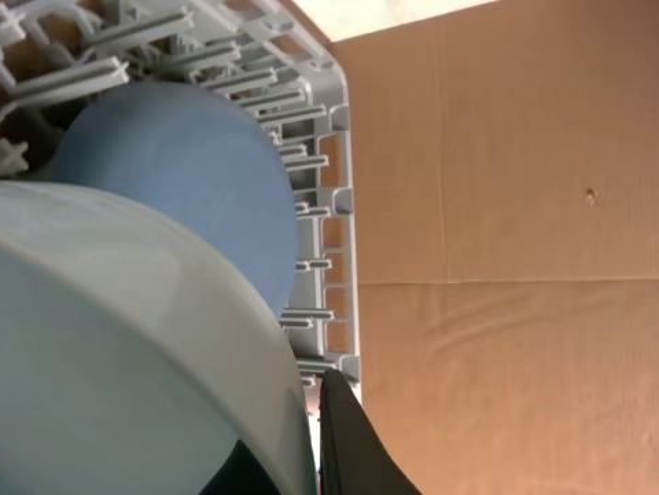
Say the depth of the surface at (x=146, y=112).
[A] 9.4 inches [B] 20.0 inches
A
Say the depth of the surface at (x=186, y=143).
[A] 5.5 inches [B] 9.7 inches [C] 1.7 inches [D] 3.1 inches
B
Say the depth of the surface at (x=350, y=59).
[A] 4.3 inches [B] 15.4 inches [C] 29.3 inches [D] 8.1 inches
C
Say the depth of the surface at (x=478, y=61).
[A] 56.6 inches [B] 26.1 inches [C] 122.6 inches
B
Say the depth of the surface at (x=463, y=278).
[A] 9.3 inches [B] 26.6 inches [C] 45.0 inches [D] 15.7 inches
B
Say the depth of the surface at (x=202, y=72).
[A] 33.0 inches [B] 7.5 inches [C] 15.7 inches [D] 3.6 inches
C
